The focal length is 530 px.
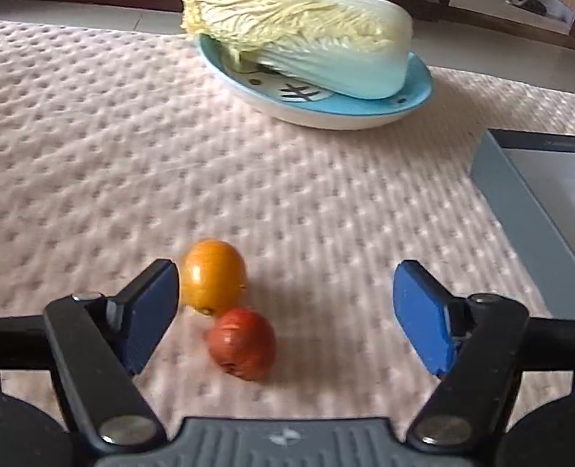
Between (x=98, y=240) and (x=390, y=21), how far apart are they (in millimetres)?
278

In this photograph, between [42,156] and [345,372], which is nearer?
[345,372]

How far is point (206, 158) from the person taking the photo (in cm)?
35.2

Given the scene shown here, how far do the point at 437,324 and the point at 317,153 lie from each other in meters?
0.276

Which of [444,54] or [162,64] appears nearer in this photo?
[162,64]

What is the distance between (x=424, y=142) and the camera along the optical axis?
0.417m

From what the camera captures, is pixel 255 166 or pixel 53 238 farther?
pixel 255 166

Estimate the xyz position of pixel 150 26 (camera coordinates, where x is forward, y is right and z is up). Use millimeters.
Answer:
(1547, -435, 639)

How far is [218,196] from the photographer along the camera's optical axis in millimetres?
326

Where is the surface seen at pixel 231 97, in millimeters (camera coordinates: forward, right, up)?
(417, -45, 108)

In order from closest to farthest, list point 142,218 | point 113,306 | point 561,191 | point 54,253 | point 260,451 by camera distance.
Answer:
point 260,451
point 113,306
point 54,253
point 142,218
point 561,191

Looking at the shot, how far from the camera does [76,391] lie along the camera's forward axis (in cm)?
7.1

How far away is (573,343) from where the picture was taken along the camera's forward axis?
3.52 inches

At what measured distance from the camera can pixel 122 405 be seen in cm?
6.9

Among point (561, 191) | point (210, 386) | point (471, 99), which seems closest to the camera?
point (210, 386)

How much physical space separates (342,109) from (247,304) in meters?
0.215

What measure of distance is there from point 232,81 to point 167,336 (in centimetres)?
20.1

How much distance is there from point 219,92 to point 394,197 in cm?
16.7

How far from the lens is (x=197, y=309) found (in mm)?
250

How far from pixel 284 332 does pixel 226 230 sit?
0.075m

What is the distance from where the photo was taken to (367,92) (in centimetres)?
41.6

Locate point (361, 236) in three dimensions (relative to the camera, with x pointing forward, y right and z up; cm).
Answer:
(32.2, 4.5, -0.2)

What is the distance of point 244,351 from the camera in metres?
0.222
